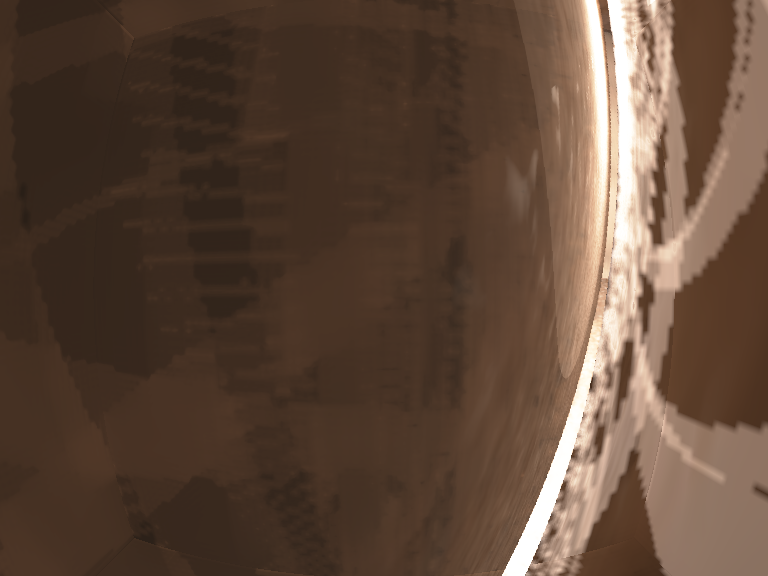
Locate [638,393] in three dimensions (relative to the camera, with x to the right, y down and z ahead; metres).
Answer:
(0.140, 0.058, 0.165)

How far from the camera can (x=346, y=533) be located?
3.54 inches

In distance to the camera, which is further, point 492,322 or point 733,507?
point 492,322

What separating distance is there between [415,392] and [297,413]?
4.9 cm

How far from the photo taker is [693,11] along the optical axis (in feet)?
0.215

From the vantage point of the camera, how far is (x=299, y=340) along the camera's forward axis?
0.216ft

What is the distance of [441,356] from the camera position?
0.395 ft

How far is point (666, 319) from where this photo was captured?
5.15 inches

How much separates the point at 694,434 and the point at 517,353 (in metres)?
0.162

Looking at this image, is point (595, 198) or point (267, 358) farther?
point (595, 198)

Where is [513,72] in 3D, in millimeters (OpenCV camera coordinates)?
(62, -102, 148)

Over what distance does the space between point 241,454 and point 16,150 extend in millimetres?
57

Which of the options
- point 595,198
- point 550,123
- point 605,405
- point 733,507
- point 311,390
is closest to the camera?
point 733,507

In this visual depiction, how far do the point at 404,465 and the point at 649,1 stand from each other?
0.297m

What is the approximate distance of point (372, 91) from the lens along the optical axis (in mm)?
71

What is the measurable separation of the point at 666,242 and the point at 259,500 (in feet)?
0.681

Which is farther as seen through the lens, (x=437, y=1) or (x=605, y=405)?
(x=605, y=405)

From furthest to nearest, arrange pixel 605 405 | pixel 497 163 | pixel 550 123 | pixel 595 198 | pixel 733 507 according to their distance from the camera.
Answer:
pixel 595 198 → pixel 605 405 → pixel 550 123 → pixel 497 163 → pixel 733 507

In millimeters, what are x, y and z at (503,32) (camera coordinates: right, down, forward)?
(54, -115, 133)

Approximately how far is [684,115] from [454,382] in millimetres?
149

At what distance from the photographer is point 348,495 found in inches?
3.44

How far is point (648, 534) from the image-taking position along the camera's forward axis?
66 millimetres

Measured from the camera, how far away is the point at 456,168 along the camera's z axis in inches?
4.27
